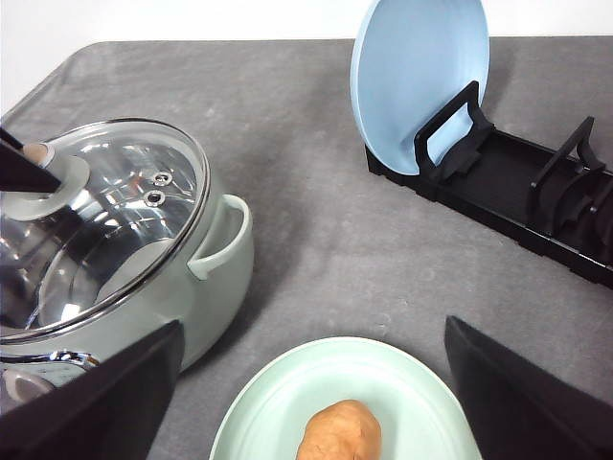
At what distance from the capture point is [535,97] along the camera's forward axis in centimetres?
54.2

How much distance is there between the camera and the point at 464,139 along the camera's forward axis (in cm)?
49.0

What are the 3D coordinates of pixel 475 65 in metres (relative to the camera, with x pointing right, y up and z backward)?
(0.180, 0.182, -0.487)

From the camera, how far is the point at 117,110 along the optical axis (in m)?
0.732

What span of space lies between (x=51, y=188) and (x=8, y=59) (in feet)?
3.169

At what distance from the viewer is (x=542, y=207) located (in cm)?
41.3

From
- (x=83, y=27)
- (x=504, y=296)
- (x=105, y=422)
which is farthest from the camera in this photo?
(x=83, y=27)

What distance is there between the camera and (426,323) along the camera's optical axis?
1.279ft

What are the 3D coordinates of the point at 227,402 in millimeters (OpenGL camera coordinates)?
(-77, -153, -383)

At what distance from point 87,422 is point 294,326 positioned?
342 mm

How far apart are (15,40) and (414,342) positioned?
3.717 feet

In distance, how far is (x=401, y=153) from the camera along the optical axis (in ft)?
1.521

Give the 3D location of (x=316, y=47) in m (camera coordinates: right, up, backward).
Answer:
(0.003, 0.304, -0.729)

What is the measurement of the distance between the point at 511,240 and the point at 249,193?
303 millimetres

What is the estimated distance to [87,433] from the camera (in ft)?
0.257

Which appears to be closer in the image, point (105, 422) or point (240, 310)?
point (105, 422)

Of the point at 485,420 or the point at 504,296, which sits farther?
the point at 504,296

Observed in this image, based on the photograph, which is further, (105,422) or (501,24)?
(501,24)

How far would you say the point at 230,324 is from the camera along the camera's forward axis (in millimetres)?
430

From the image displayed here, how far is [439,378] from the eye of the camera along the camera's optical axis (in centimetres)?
33.3

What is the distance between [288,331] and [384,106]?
0.791 feet

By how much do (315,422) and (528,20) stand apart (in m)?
0.606

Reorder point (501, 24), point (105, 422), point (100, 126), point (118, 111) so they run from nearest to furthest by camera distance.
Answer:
point (105, 422) < point (100, 126) < point (501, 24) < point (118, 111)
